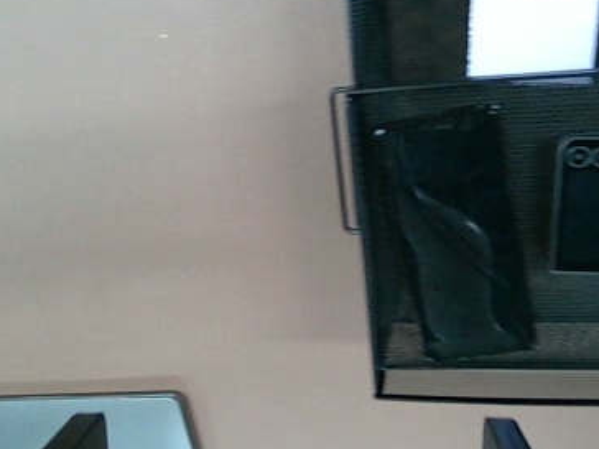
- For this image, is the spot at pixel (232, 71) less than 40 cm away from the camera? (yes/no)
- No
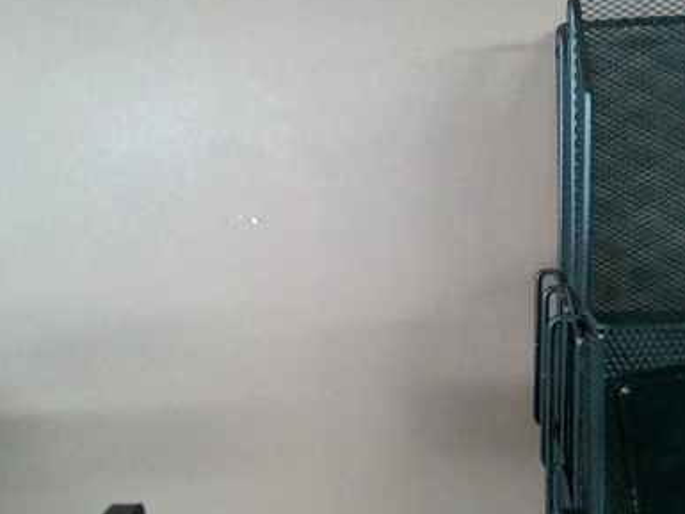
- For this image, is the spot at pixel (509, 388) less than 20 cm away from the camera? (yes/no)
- No
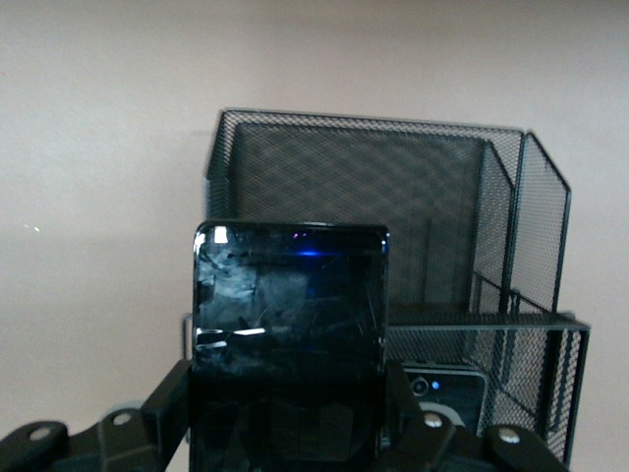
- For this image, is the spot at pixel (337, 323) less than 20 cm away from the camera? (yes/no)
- Yes
